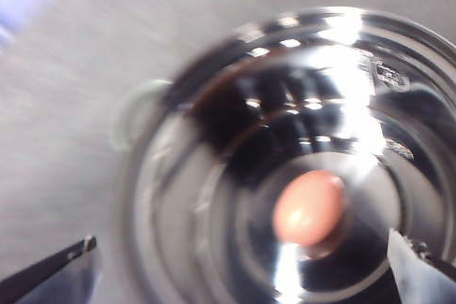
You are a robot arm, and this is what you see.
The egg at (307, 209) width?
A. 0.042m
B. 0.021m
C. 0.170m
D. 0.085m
A
